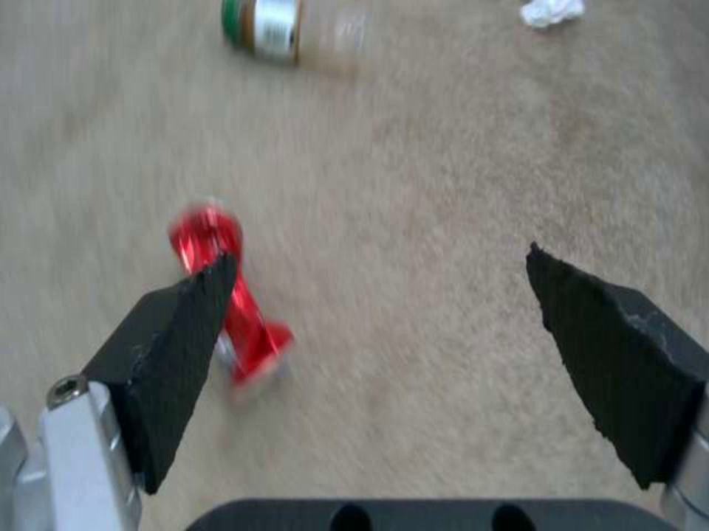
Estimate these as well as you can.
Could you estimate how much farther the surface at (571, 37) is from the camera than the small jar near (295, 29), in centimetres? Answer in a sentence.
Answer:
That's about 15.9 centimetres.
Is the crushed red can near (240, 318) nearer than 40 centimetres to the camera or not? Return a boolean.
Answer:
true
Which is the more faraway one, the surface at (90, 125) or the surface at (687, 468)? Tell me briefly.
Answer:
Farther: the surface at (90, 125)
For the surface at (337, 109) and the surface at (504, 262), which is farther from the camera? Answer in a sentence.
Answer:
The surface at (337, 109) lies farther out.
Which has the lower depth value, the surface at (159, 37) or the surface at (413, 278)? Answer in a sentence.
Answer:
The surface at (413, 278) is in front.
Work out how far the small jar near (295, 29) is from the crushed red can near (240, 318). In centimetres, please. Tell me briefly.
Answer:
Just about 28.0 centimetres.
